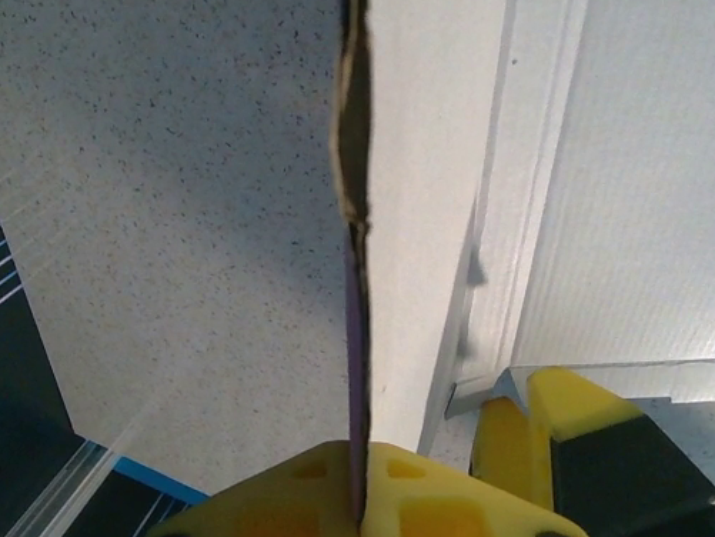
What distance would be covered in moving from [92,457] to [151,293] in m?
0.39

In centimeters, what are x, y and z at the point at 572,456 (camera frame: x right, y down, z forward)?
(7.5, 6.5, 19.4)

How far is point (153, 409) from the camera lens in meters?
0.58

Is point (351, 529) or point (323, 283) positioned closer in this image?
point (351, 529)

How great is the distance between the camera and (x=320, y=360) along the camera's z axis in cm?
42.9

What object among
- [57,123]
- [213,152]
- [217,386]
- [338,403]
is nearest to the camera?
[213,152]

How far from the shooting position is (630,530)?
0.586 feet

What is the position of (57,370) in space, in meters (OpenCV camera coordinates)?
(-0.324, 0.110, 0.598)

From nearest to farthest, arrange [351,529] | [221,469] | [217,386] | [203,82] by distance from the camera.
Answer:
[351,529]
[203,82]
[217,386]
[221,469]

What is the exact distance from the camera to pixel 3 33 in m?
0.34

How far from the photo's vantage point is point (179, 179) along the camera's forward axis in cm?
36.4

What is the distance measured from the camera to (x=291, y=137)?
1.031 feet

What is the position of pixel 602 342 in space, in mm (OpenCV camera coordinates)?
(119, 36, 270)

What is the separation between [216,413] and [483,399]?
333mm

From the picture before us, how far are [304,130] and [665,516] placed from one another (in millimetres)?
240

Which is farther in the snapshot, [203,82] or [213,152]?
[213,152]

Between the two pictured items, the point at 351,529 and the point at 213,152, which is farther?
the point at 213,152

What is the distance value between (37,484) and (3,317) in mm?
262

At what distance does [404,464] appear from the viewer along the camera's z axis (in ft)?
0.27

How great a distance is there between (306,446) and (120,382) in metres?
0.21

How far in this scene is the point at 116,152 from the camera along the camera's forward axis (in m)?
0.37

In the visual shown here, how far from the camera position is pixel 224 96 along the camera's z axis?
313 mm

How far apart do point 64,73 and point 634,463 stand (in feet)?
1.21
